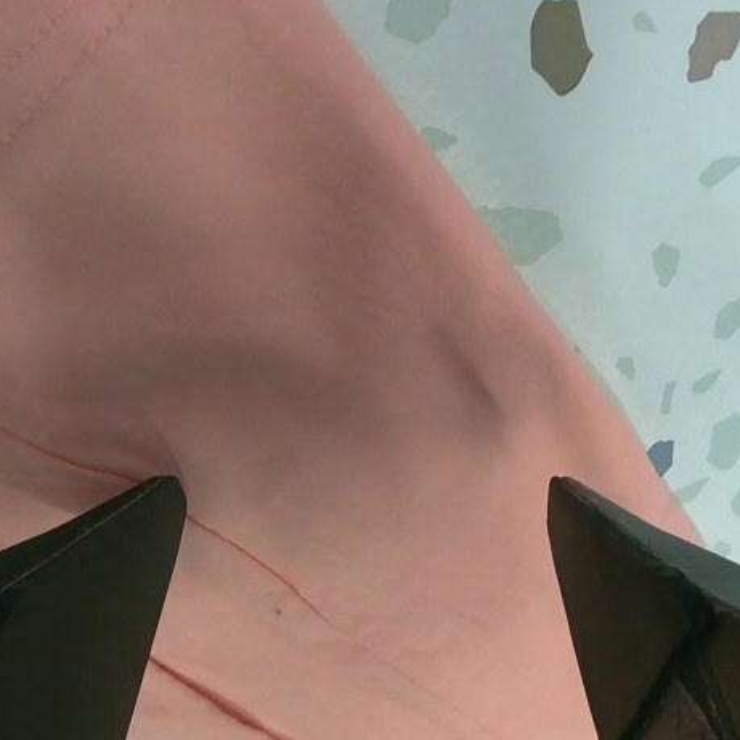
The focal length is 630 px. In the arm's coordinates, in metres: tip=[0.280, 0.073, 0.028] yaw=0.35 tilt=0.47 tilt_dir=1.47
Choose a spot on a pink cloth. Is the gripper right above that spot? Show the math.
Pink cloth: pixel (174, 248)
Going straight down, the gripper lands at: (349, 449)
Gap right in the image ≈ -0.037 m
Gap up in the image ≈ 0.055 m
Image right, in the arm's axes = (cos(yaw), sin(yaw)) = (cos(0.35), sin(0.35)) = (0.939, 0.343)
Image up, in the arm's axes = (-sin(yaw), cos(yaw)) = (-0.343, 0.939)
Move = gap right * image right + gap up * image up = -0.037 * (0.939, 0.343) + 0.055 * (-0.343, 0.939) = (-0.054, 0.039) m
Target = tip + move = (0.280, 0.073) + (-0.054, 0.039) = (0.226, 0.112) m
Length of the move = sqrt((-0.054)^2 + 0.039^2) = 0.067 m
Lined up (within 0.02 m)? 0.067 >= 0.02, so no
